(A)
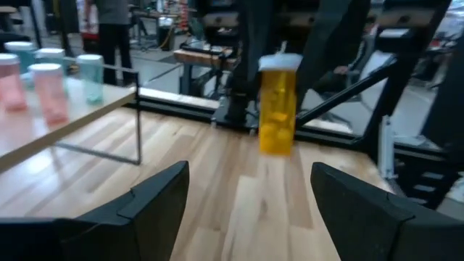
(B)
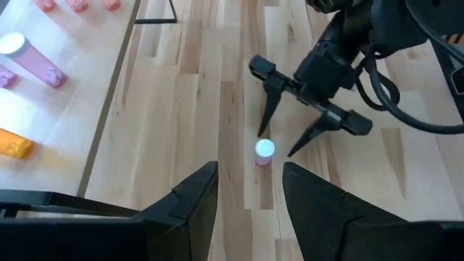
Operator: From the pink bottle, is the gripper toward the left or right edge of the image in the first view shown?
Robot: Right
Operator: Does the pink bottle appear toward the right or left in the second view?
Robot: Left
